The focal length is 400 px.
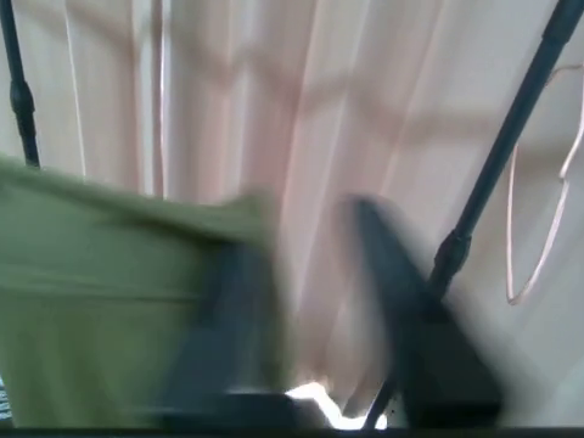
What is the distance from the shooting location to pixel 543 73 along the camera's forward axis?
0.369 metres

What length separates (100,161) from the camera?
0.868 m

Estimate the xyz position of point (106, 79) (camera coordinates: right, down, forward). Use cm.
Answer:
(-36.9, -27.7, 76.0)

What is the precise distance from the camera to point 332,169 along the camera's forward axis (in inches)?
31.06

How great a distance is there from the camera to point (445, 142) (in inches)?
27.99

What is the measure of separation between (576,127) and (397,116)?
0.289 metres

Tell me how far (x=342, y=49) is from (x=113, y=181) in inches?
24.01

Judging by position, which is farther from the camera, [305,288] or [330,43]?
[305,288]

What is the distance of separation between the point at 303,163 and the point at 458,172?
294mm

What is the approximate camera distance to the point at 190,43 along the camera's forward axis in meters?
0.695

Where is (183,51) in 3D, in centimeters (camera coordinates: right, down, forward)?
(-19.7, -30.3, 69.8)

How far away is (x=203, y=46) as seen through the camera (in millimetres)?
708

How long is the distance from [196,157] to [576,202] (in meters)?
0.742

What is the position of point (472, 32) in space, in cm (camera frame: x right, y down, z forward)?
(27.6, -28.6, 60.5)

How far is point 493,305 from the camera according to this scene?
0.905 m

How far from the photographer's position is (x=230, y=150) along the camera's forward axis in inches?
31.73

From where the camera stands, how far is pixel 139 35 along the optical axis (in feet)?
2.371

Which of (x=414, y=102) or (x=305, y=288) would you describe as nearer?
(x=414, y=102)

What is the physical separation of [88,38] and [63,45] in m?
0.063

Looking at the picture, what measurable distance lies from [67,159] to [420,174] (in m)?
0.801
